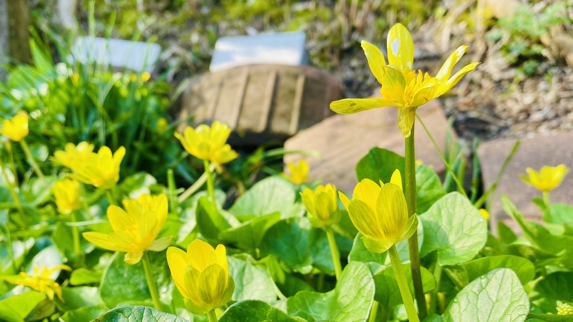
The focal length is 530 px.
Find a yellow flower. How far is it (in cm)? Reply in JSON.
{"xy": [402, 79], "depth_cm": 12.3}
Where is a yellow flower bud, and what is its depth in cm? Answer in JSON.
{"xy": [135, 227], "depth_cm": 16.6}
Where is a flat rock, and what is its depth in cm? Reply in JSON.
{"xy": [363, 138], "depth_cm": 49.7}
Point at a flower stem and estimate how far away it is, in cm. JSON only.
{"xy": [413, 211], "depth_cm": 12.8}
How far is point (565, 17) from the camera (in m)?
0.565
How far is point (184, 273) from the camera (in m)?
0.122
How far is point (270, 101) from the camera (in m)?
0.629
